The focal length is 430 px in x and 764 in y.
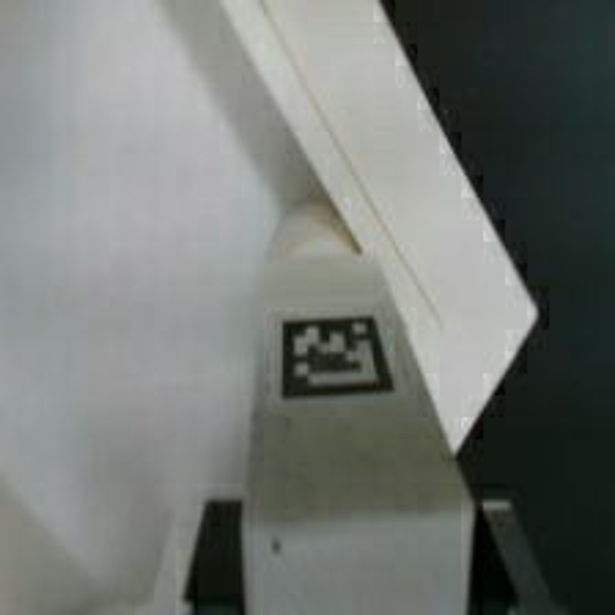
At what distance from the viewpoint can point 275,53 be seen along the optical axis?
111 millimetres

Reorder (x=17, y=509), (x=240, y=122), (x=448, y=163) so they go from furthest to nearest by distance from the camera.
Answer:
(x=17, y=509)
(x=240, y=122)
(x=448, y=163)

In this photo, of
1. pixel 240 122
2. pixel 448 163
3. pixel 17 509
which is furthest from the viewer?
pixel 17 509

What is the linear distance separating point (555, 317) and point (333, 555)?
0.440 ft

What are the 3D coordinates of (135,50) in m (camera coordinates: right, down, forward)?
(-0.054, -0.044, 0.134)

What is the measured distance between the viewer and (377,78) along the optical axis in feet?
0.374

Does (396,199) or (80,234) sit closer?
(396,199)

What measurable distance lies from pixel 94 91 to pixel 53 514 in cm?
9.1

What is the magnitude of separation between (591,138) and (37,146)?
184 millimetres

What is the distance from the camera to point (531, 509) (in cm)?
17.6

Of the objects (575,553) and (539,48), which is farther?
(575,553)

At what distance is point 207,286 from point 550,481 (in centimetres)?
14.1

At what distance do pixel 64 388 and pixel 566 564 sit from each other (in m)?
0.201

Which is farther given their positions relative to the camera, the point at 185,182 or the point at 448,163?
the point at 185,182

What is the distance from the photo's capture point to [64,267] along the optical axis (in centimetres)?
14.6

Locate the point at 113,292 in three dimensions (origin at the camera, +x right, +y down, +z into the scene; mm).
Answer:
(-67, -2, 148)

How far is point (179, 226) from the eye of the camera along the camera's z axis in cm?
14.6

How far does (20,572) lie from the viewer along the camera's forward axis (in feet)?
0.545

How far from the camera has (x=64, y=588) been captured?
169 mm

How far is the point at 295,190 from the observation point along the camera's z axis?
14.5 cm

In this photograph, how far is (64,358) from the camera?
152 mm

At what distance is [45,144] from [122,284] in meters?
0.033

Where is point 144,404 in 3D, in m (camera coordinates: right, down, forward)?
(-0.060, 0.021, 0.157)
